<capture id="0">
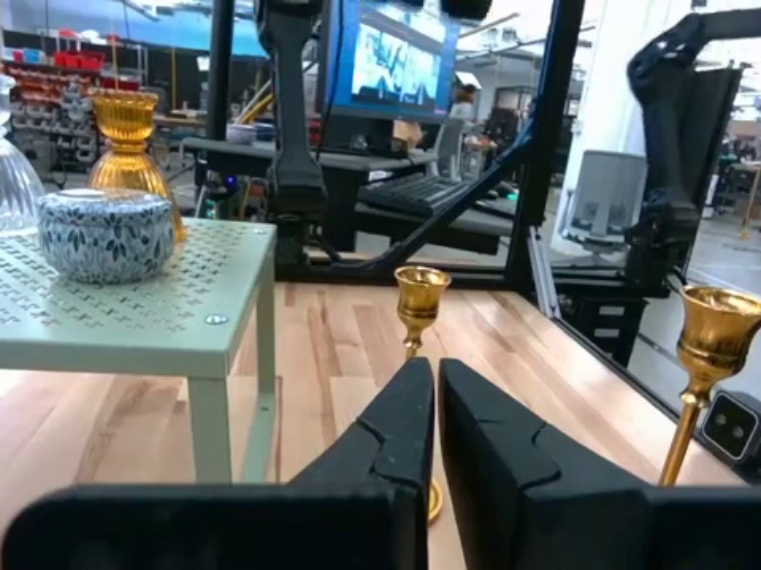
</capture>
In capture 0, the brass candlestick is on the right.
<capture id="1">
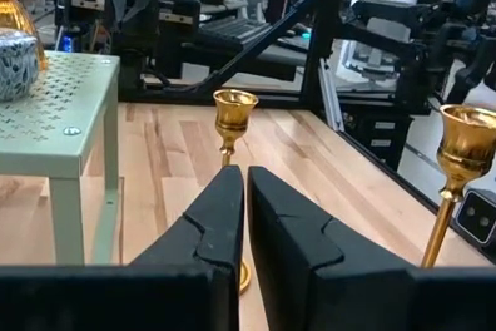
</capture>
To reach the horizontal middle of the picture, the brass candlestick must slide left.
